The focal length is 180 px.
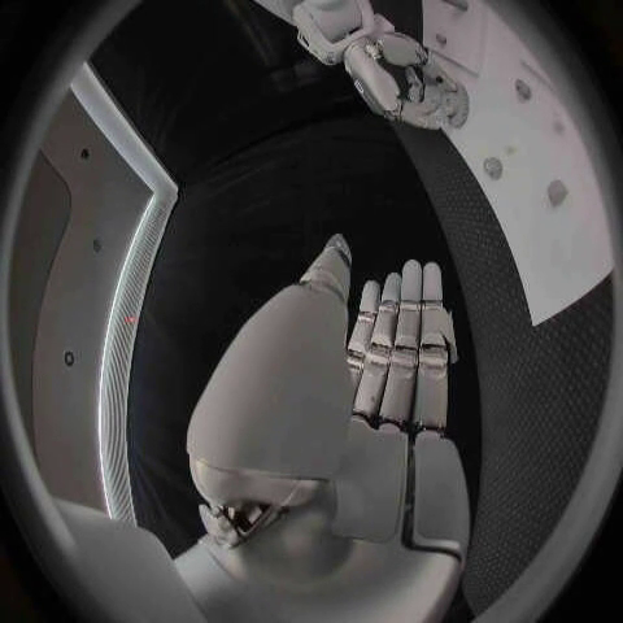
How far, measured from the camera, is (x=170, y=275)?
105.3 cm

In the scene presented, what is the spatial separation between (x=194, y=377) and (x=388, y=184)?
1249 mm

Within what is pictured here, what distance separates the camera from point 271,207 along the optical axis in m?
0.929

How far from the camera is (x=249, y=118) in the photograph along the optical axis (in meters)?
1.076

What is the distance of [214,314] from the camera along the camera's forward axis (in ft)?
2.721

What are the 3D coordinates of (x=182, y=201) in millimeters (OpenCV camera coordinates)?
(-1340, -897, 1381)

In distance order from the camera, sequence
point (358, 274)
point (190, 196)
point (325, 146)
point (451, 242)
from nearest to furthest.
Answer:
point (451, 242), point (358, 274), point (325, 146), point (190, 196)

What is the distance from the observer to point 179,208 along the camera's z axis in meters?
1.353

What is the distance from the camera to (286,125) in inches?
46.03

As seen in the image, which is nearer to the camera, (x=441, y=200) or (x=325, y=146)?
(x=441, y=200)

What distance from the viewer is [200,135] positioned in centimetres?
109.2

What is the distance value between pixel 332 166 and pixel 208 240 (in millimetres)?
865

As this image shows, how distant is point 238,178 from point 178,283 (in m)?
0.761

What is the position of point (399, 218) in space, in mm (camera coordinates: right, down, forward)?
(371, -328, 691)

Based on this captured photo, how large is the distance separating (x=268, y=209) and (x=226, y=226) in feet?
0.991

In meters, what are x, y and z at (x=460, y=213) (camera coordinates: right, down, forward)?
(0.164, -0.089, 0.149)

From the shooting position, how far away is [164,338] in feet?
2.959

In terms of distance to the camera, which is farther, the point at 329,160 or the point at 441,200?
the point at 329,160

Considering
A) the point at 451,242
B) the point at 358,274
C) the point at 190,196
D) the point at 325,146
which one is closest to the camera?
the point at 451,242

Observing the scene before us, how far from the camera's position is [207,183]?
1.306 metres

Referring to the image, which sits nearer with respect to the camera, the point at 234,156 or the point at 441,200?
the point at 441,200

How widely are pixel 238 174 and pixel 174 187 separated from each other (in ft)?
3.317

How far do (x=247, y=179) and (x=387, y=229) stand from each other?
1.015 m
